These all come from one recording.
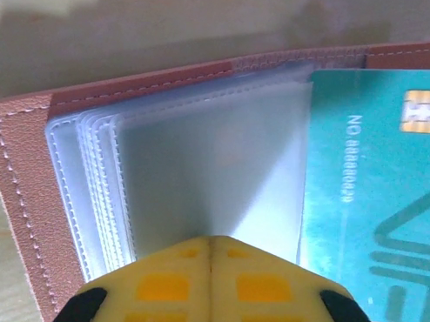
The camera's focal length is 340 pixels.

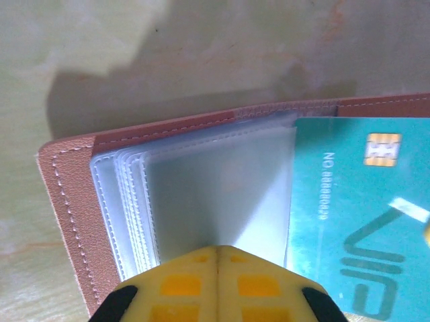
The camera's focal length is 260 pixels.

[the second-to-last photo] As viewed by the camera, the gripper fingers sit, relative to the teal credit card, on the left.
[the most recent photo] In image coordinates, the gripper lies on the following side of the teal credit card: left.
